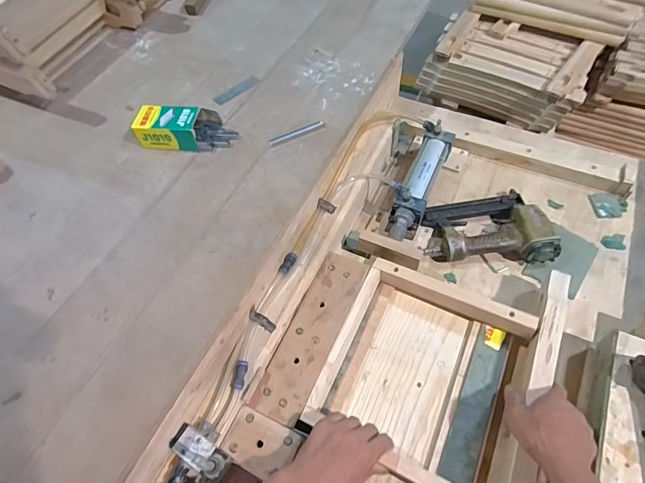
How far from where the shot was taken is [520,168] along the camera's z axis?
87.2cm

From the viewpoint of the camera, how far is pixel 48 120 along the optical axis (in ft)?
2.650

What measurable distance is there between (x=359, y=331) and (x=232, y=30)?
762mm

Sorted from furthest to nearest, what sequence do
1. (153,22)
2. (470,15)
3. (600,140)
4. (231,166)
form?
(600,140), (470,15), (153,22), (231,166)

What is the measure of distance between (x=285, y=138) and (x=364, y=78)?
0.226 m

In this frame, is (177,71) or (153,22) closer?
(177,71)

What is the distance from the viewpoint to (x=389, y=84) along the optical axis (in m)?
0.890

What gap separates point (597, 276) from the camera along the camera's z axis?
717 millimetres

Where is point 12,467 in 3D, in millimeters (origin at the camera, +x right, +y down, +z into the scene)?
(-380, 277, 481)

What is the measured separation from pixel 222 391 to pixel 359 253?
35.1 cm

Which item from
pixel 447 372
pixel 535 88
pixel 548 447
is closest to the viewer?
pixel 548 447

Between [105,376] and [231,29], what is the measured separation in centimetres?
80.8

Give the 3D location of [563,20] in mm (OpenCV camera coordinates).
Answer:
(840, -770, 1367)

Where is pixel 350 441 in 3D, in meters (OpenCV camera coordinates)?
(0.034, 0.248, 0.486)

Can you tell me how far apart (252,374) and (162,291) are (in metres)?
0.186

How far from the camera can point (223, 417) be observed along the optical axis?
0.558 metres

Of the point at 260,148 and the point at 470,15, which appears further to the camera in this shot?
the point at 470,15

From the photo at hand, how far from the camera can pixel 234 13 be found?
38.23 inches

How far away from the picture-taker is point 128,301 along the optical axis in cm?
59.0

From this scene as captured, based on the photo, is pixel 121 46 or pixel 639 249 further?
pixel 121 46

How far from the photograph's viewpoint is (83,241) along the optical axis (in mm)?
653

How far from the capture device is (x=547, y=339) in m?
0.588
